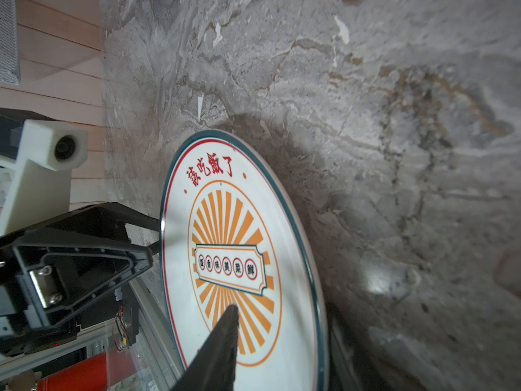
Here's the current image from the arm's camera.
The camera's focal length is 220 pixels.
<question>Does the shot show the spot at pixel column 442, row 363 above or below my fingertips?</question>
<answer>below</answer>
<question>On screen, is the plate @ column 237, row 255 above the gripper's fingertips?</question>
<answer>yes</answer>
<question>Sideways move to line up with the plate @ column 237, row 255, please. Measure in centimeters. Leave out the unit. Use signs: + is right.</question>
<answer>-2.9</answer>
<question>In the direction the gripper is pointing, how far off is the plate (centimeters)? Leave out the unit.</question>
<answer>4.3</answer>
